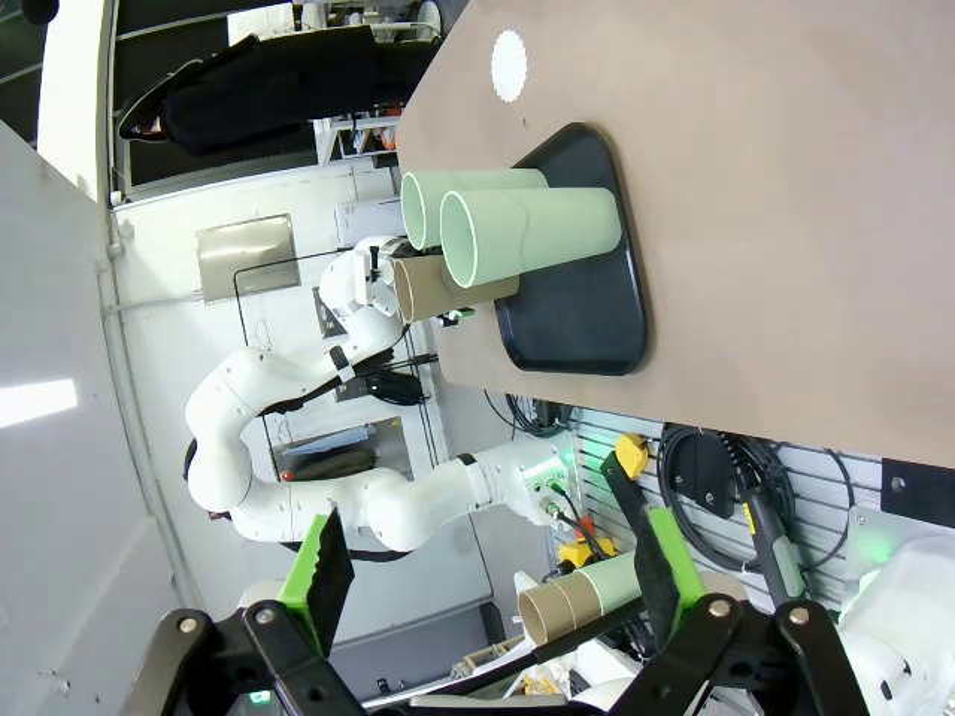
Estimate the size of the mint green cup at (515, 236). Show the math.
Real size: about 17.2 cm
Edges: (442, 240), (621, 232)
Apparent size = sqrt((621 - 442)^2 + (240 - 232)^2) = 179 px
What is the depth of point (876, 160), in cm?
24.3
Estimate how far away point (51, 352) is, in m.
2.397
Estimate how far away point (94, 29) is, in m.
2.931
